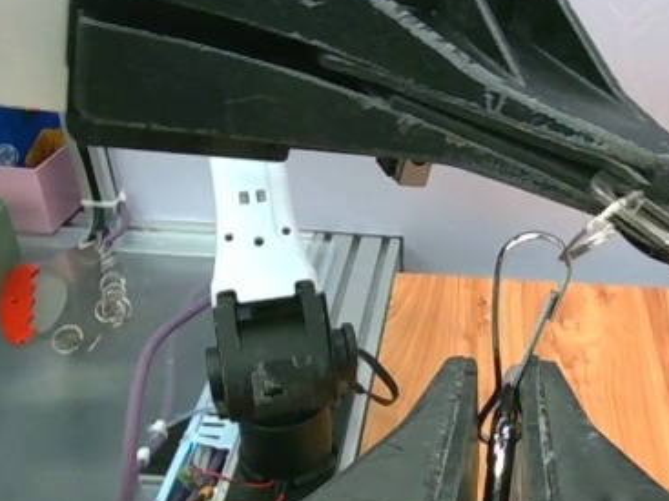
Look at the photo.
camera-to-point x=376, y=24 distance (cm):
15.4
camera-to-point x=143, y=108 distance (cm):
17.4
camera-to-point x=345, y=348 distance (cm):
49.5
